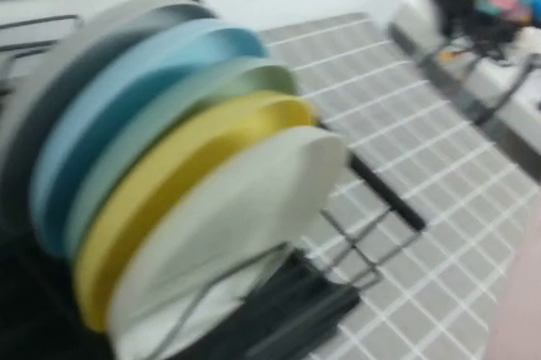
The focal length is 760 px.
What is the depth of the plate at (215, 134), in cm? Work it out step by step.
Actual size: about 15.2 cm
Opposite edges: (75, 291), (275, 93)
Size in the image = sqrt((275 - 75)^2 + (291 - 93)^2) = 281 px
Depth = focal length * actual size / size in the image = 760 * 15.2 / 281 = 41.1 cm
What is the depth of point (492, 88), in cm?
105.4
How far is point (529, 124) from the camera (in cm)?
103.8
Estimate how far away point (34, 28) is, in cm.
58.6
